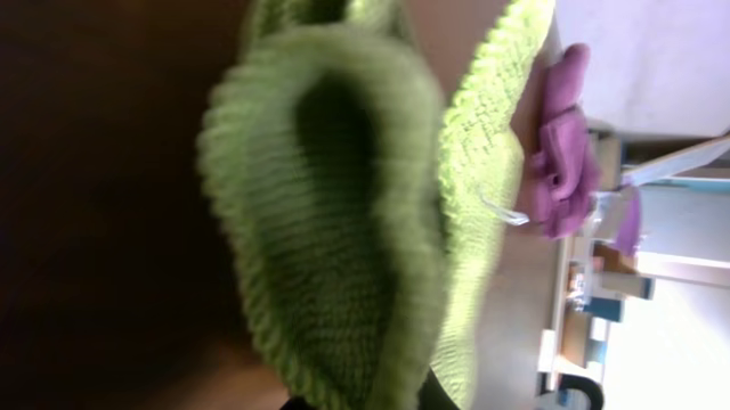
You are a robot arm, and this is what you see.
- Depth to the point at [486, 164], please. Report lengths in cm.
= 12.3
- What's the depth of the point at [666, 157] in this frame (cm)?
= 114.3
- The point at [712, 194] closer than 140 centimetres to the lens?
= No
